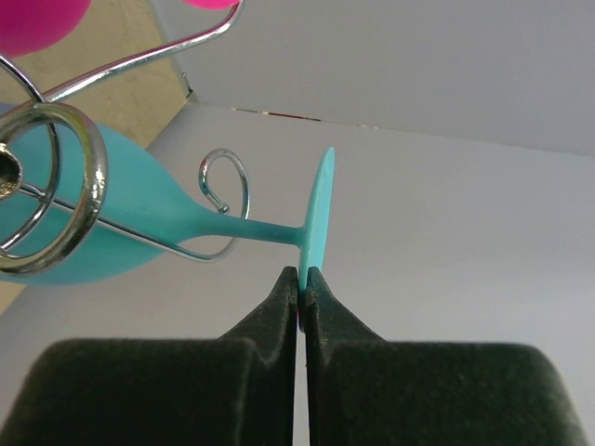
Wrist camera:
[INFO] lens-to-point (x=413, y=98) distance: 52.2 centimetres
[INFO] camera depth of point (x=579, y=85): 43.0 centimetres
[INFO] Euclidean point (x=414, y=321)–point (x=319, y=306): 33.4 centimetres
